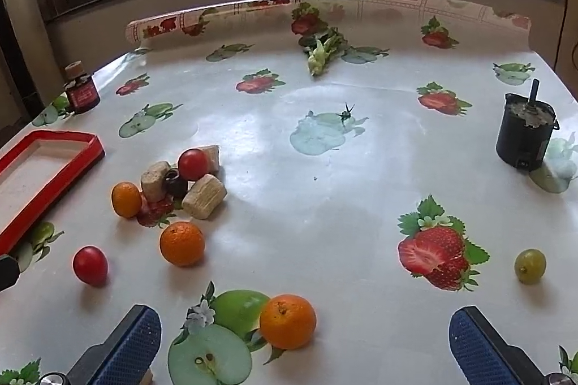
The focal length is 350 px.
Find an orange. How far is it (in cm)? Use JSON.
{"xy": [287, 320], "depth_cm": 20.1}
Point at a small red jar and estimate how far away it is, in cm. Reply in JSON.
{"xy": [82, 94], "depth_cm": 50.9}
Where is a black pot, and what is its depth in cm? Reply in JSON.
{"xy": [525, 139], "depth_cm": 29.5}
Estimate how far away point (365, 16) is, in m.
0.62
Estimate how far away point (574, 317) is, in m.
0.20
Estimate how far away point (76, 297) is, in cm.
25.0
